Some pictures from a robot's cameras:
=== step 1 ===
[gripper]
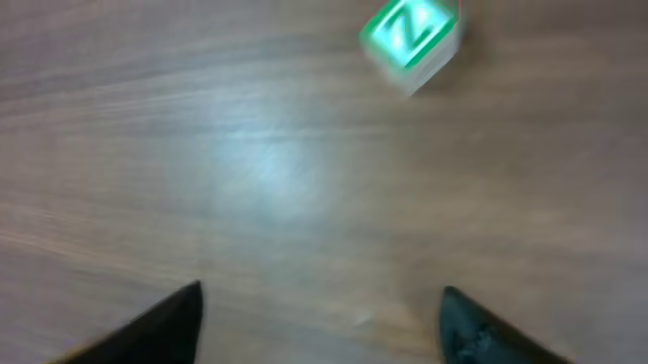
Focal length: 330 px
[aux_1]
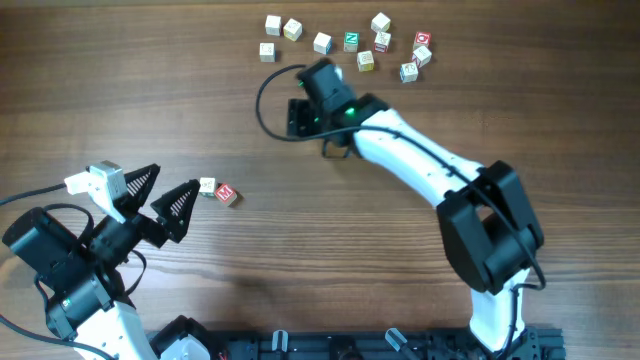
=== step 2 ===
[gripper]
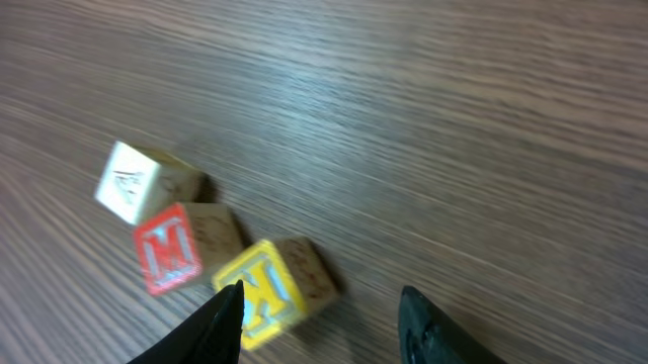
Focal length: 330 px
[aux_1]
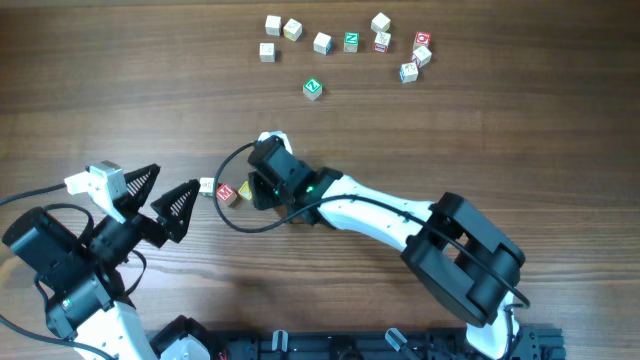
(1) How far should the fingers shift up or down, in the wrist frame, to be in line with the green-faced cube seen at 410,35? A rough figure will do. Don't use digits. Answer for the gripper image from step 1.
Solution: three inches up
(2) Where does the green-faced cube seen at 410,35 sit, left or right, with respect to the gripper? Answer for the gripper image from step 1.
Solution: right
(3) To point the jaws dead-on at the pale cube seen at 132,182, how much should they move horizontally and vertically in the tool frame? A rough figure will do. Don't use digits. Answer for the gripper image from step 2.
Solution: three inches to the left, then zero inches up
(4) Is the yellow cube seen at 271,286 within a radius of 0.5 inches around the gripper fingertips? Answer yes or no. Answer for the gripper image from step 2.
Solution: no
